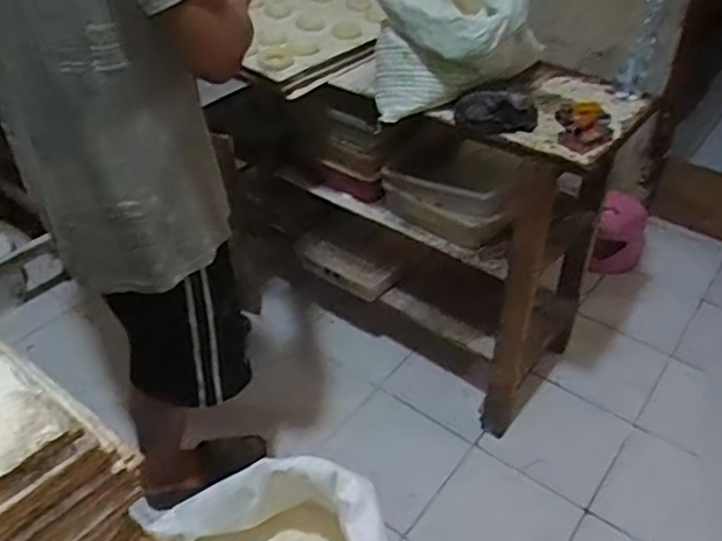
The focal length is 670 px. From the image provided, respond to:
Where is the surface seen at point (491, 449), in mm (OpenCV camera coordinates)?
(328, 449, 1661)

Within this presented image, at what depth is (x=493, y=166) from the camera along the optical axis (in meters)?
1.274

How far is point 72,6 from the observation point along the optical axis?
2.621ft

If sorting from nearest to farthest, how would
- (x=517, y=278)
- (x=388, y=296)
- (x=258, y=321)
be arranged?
(x=517, y=278), (x=388, y=296), (x=258, y=321)

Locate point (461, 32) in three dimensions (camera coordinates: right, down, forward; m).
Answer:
(0.177, -0.420, 1.170)

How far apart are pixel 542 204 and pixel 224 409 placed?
943mm

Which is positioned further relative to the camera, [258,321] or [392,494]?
[258,321]

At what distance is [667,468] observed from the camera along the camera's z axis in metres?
1.552

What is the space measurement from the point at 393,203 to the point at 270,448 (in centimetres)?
67.4

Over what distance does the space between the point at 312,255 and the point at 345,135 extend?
394mm

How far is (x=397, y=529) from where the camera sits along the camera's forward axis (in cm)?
145.4

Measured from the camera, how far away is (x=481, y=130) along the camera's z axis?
1.251 meters

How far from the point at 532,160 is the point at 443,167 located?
0.711 feet

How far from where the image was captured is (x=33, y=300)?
7.048 ft

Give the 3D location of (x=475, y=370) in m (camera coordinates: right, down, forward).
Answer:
(0.276, 0.241, 1.601)

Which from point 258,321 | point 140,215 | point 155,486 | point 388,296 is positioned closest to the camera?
point 140,215

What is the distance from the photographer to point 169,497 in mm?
1517

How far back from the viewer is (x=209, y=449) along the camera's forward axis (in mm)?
1549

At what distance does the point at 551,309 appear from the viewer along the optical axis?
1734mm

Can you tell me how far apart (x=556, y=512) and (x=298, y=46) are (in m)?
1.164

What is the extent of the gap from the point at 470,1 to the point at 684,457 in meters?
1.147

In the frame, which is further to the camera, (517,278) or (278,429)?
(278,429)

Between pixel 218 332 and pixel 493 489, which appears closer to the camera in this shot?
pixel 218 332
